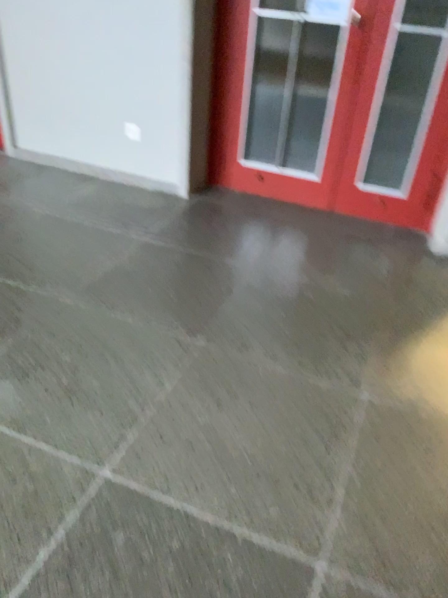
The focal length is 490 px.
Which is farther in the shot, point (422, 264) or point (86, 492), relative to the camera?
point (422, 264)

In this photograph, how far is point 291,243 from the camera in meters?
2.83

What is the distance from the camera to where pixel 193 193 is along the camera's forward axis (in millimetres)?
3303

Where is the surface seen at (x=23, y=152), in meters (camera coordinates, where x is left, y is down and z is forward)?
(1.47, -1.04, 3.65)

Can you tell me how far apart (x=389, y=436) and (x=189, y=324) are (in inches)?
35.9

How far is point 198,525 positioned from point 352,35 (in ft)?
8.41

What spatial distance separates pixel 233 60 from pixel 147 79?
54cm

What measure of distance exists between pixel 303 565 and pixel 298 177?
2.42 meters

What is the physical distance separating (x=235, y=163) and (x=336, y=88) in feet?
2.64

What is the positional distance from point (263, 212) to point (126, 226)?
88 centimetres

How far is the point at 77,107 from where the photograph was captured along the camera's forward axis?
3.30m

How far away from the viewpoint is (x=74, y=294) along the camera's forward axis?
226 cm

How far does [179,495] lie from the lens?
144cm

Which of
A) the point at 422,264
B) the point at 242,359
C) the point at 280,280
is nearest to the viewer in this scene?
the point at 242,359

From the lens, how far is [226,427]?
1.68 metres

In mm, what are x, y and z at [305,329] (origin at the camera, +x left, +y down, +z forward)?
(-359, 160, 2152)

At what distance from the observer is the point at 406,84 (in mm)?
2736

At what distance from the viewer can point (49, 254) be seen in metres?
2.54

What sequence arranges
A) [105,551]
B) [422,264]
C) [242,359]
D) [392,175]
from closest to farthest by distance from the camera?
[105,551]
[242,359]
[422,264]
[392,175]

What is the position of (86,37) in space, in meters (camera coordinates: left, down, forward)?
(0.84, -1.56, 3.03)

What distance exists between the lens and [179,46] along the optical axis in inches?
110

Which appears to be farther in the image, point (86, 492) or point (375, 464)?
point (375, 464)

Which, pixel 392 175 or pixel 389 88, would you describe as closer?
pixel 389 88
